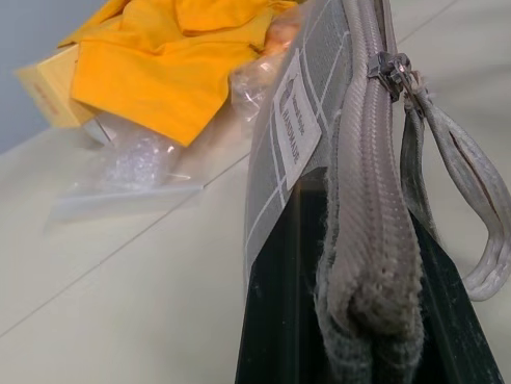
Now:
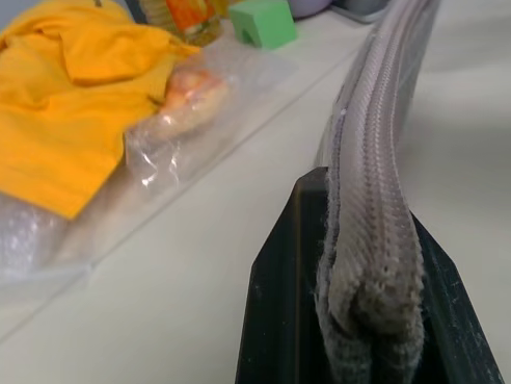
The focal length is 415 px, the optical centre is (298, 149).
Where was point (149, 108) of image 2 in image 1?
[250, 55]
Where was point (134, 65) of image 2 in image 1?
[235, 18]
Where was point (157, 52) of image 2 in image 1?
[256, 7]
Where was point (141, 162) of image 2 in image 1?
[245, 102]
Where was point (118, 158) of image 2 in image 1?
[224, 98]
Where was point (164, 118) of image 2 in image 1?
[264, 64]
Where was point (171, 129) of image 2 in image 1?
[270, 75]
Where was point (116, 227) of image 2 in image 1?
[222, 157]
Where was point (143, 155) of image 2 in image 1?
[247, 96]
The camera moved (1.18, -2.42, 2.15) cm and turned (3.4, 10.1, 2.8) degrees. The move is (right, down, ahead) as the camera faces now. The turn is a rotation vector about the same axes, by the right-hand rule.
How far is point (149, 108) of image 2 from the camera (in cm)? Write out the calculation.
In image 1: (250, 55)
Lens distortion: small
With the camera's turn undone = (250, 55) rotated by (-3.4, -10.1, -2.8) degrees = (170, 82)
Parallax in y = 82 - 108 = -26 px
Pixels from centre = 82 - 149 = -67 px
Depth = (focal length * move down - pixels from centre * move ahead) / parallax = (415 * (-2.42) - (-67) * 2.15) / (-26) = (-1004.3 - (-144.05)) / (-26) = -860.25 / (-26) = 33.1 cm
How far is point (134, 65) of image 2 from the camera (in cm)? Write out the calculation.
In image 1: (235, 18)
Lens distortion: small
With the camera's turn undone = (235, 18) rotated by (-3.4, -10.1, -2.8) degrees = (153, 45)
Parallax in y = 45 - 65 = -20 px
Pixels from centre = 45 - 149 = -104 px
Depth = (focal length * move down - pixels from centre * move ahead) / parallax = (415 * (-2.42) - (-104) * 2.15) / (-20) = (-1004.3 - (-223.6)) / (-20) = -780.7 / (-20) = 39.0 cm
